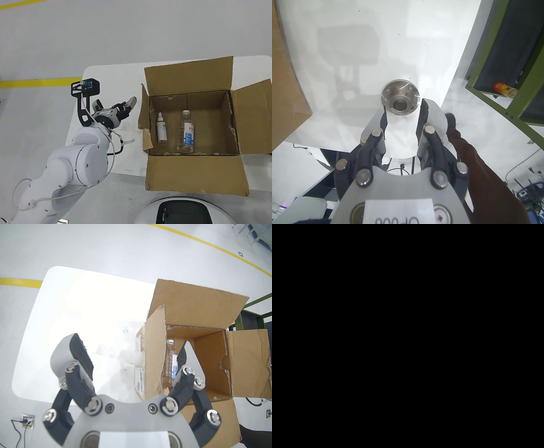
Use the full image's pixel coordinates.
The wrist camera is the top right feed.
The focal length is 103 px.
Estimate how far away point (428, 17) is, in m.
0.102
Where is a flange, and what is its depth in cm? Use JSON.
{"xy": [400, 97], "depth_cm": 13.0}
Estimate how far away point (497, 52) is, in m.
0.551
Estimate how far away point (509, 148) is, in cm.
121.9
